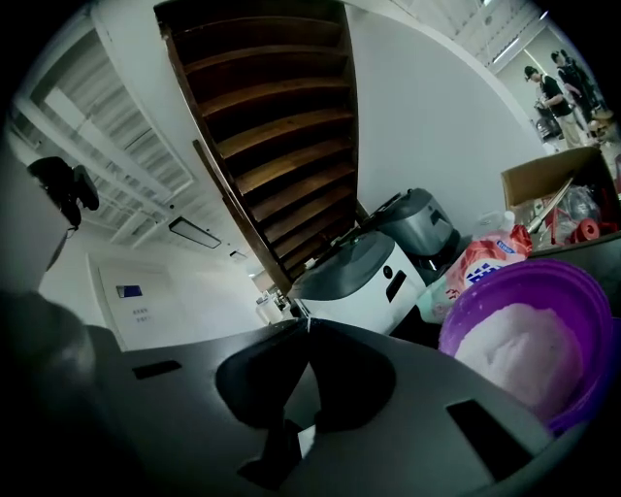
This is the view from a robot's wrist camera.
(1) Find the depth of the spot at (253, 269). (in feet) Just the number.
Solution: 16.0
(2) Out of the spot at (260, 176) and the spot at (280, 264), which one is the farther away?
Solution: spot at (280, 264)
(3) Depth estimate for the spot at (177, 226), please. (in feet) Just the number.
Solution: 4.3
(4) Which is the more faraway one, the spot at (275, 294) or the spot at (375, 136)?
Solution: spot at (275, 294)
(5) Length of the straight line joining the spot at (280, 264) and the spot at (253, 269), in feet? Just the number.
Solution: 11.9
